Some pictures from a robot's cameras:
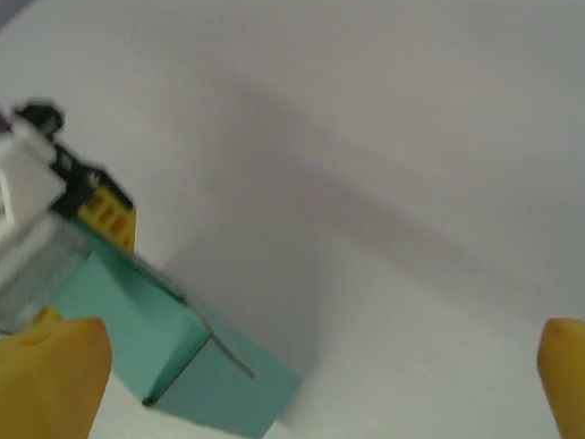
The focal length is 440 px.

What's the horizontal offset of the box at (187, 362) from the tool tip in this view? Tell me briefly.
From here, 5.8 cm to the left.
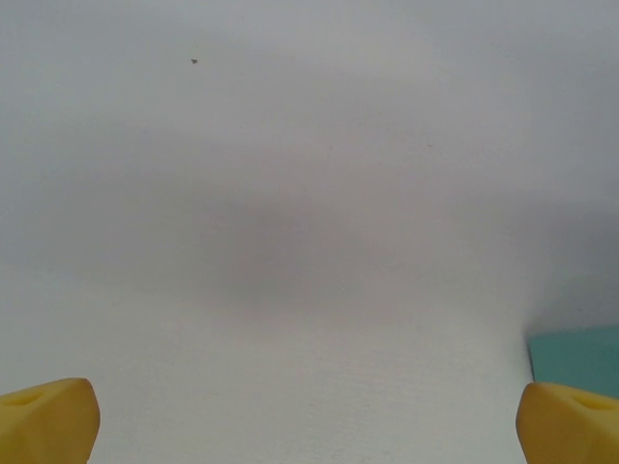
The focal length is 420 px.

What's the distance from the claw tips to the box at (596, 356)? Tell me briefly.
approx 26.3 cm
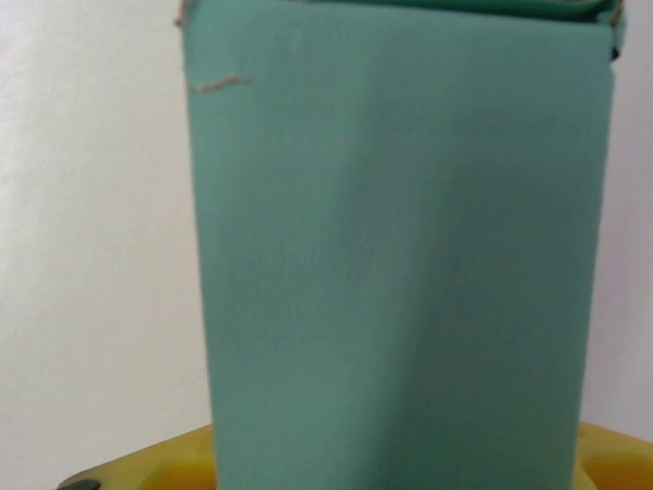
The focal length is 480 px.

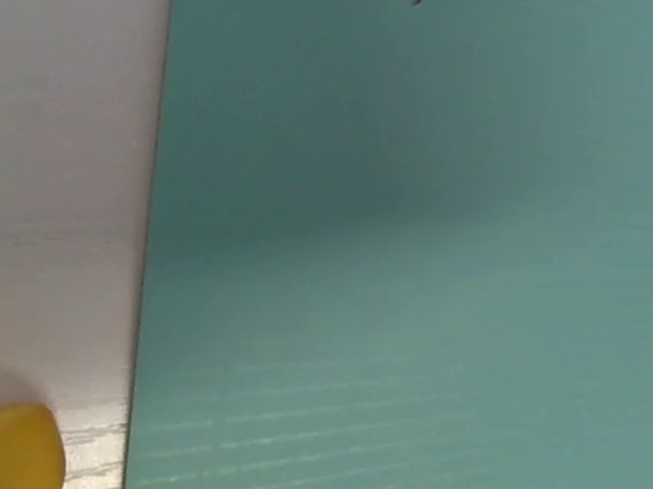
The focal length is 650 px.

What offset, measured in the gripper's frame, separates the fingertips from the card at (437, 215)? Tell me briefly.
0.8 cm to the right, 1.4 cm up and 4.3 cm forward to reach the card at (437, 215).
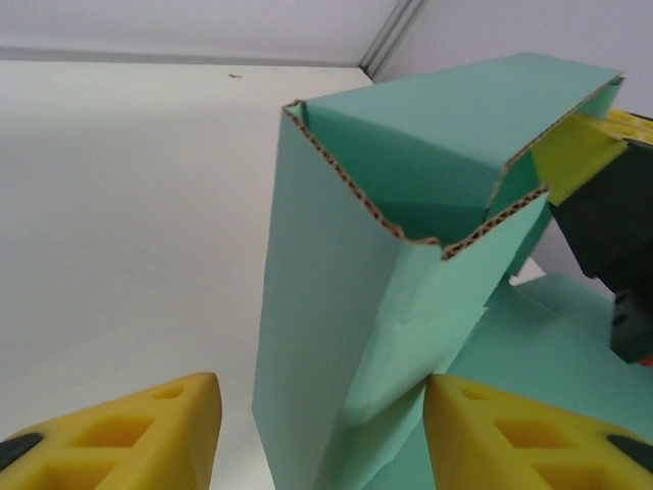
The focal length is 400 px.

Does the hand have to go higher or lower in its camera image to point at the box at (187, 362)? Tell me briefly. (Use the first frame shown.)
In the picture, down.
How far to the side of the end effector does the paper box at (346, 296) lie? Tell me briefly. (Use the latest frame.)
Looks like 0.2 cm to the right.
